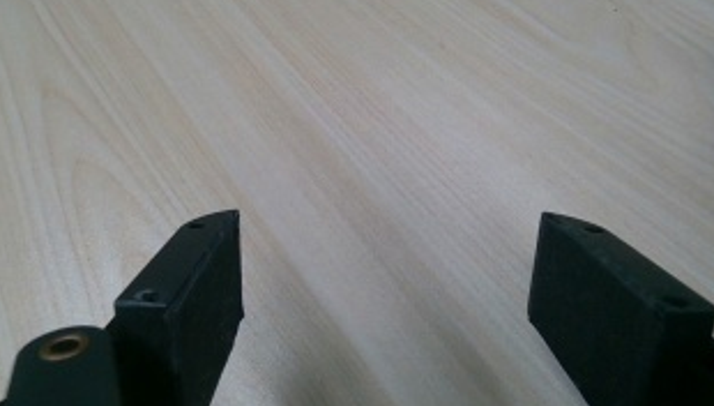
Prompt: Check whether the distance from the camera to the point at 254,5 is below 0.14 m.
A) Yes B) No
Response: B

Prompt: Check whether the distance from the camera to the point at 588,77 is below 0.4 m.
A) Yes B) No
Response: A

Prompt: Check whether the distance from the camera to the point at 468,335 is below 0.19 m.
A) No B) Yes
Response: B

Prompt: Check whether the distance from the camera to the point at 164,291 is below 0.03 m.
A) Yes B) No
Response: B

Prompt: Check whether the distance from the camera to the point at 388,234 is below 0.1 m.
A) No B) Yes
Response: A

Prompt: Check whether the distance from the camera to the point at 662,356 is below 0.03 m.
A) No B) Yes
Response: A

